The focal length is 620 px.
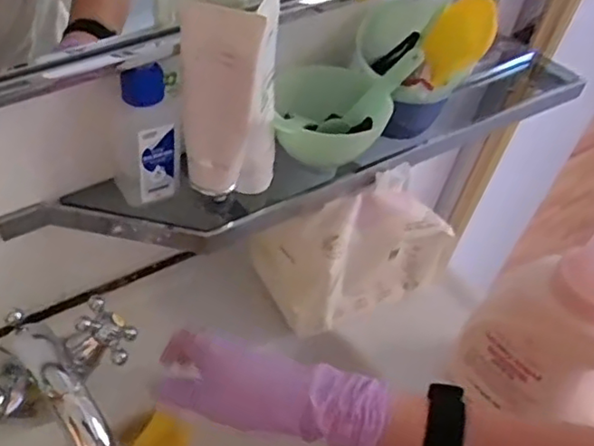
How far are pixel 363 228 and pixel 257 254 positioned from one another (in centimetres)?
10.2

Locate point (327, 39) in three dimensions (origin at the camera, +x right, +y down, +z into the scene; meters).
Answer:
(0.023, -0.164, 0.576)

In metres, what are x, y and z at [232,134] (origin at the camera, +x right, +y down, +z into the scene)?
(-0.051, -0.066, 0.470)

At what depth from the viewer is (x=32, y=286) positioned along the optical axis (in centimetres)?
58.1

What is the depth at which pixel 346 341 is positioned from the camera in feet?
2.06

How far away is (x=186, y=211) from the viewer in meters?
0.51

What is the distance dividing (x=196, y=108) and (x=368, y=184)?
0.635 ft

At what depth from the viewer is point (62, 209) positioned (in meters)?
0.48

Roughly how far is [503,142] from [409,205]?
28.2 cm

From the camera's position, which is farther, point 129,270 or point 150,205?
point 129,270

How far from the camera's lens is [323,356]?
0.62 meters

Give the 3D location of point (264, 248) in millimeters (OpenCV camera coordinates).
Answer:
(-34, 25, 600)

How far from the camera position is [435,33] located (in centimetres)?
56.6

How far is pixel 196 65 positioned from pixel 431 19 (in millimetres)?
256

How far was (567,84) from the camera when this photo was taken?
70.6 centimetres

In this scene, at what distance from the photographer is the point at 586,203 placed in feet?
4.41

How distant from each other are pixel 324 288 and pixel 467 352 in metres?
0.13

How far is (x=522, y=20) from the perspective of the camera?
0.77 m

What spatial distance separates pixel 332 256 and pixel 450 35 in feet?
0.69

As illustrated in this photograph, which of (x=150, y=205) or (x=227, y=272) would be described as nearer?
(x=150, y=205)
